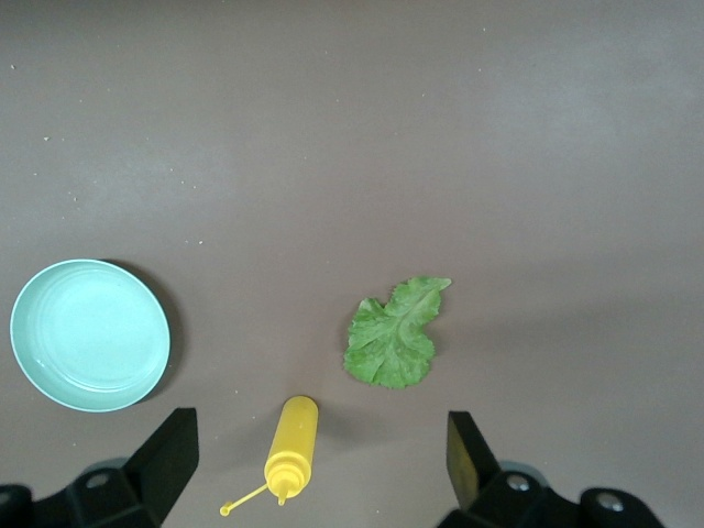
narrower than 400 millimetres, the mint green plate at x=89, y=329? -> yes
